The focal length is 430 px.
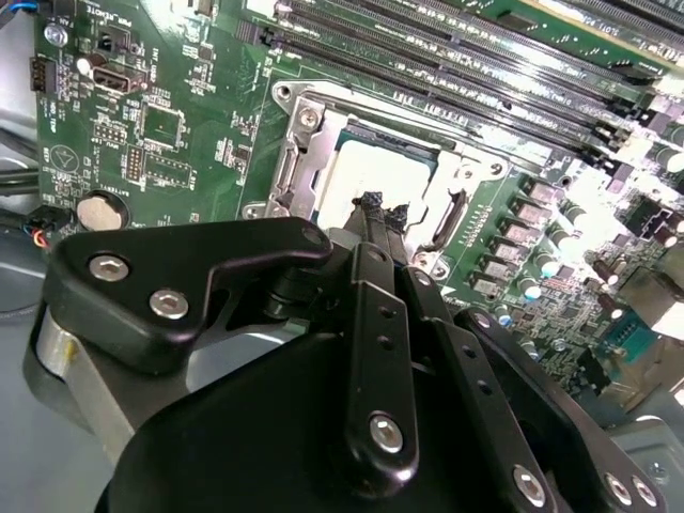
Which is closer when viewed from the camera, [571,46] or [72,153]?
[571,46]

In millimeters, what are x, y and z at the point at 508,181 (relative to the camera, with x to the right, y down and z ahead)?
(73, -32, 184)

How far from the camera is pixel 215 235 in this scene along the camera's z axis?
93 millimetres

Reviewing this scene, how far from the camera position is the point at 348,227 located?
0.155 meters

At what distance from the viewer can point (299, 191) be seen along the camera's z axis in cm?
18.2

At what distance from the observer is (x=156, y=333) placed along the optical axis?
65 millimetres

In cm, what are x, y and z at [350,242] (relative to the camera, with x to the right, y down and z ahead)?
(0.3, -0.4, 13.7)

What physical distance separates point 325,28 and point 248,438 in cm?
14.3

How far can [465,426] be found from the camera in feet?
0.244

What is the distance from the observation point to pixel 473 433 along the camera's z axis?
72mm

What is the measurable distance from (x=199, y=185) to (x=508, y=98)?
0.440 ft

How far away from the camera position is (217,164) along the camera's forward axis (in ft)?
0.603

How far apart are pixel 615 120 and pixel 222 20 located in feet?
0.504

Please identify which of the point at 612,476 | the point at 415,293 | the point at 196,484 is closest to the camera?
the point at 196,484

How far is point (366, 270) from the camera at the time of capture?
109 millimetres

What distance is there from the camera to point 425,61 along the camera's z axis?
0.158 metres

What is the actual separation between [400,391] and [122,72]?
155 mm

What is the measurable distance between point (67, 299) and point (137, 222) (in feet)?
0.477

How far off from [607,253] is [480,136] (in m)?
0.089

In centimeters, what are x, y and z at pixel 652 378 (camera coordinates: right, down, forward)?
(15.4, 6.1, 20.6)

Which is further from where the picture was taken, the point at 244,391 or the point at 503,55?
the point at 503,55

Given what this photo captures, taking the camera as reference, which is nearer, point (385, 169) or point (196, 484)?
point (196, 484)

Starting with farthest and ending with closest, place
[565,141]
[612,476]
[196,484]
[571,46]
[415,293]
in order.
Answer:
1. [565,141]
2. [571,46]
3. [415,293]
4. [612,476]
5. [196,484]
